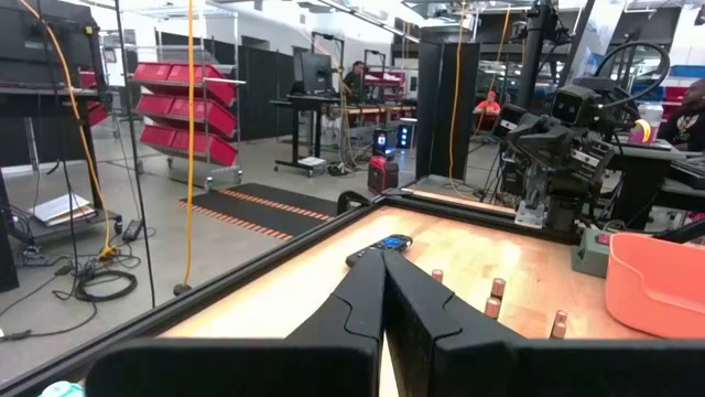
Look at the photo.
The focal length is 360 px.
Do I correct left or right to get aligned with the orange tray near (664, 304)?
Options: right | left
right

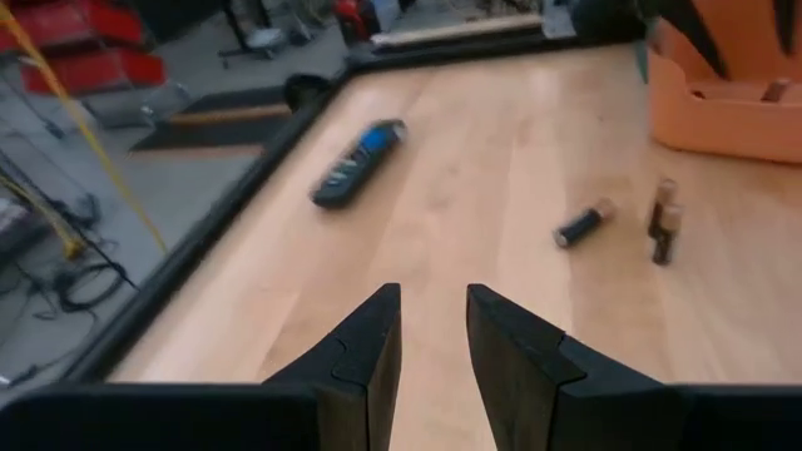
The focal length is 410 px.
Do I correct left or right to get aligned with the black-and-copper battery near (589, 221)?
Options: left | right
right

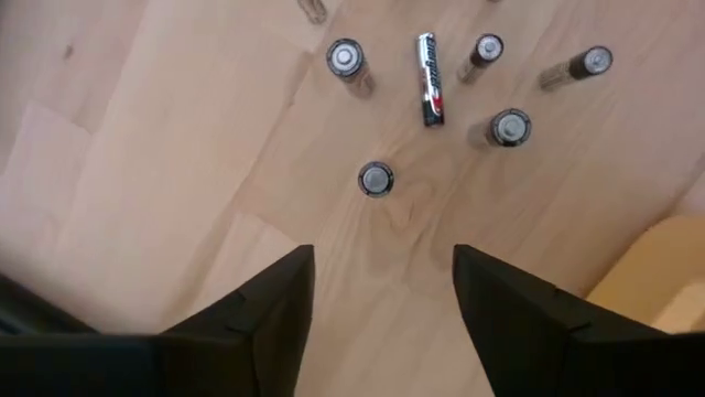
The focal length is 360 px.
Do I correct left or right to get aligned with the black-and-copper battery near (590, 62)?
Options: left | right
right

